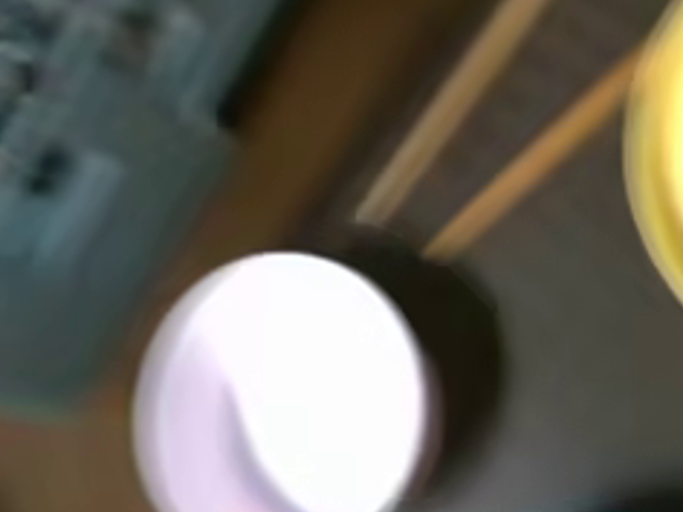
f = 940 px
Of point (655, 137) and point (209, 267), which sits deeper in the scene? point (209, 267)
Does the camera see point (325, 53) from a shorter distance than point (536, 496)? no
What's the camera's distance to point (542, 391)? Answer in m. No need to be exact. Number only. 0.35
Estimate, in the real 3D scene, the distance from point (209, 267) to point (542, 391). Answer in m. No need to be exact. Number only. 0.17
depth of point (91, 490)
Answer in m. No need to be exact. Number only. 0.45
